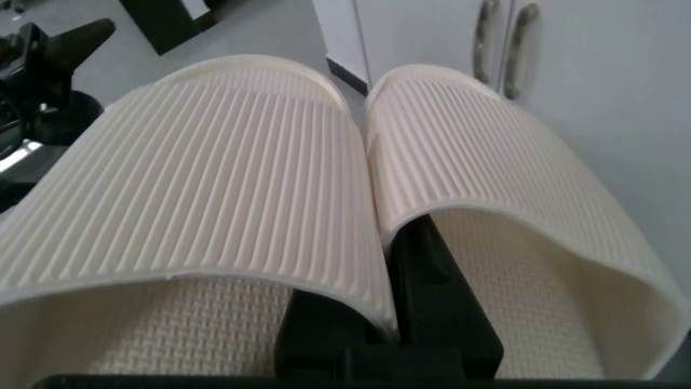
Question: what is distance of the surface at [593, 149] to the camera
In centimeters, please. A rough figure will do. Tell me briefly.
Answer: The surface at [593, 149] appears at a camera distance of 39 cm.

